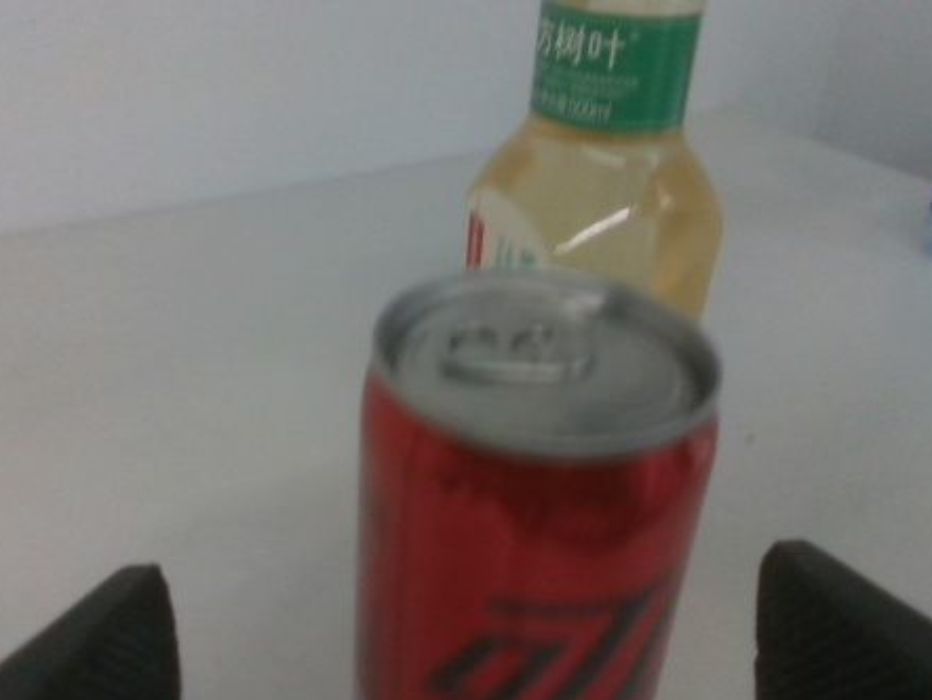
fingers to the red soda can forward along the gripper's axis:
3 centimetres
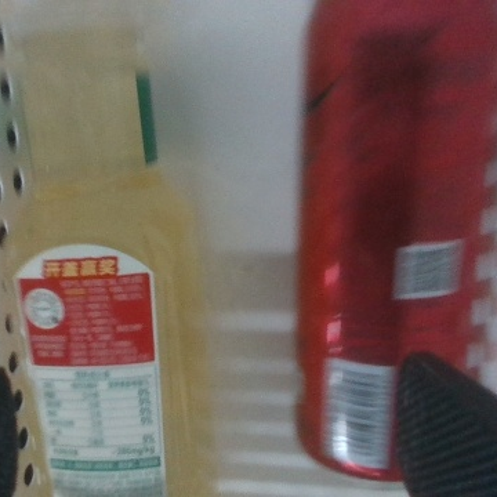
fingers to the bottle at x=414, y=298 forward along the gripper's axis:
8 centimetres
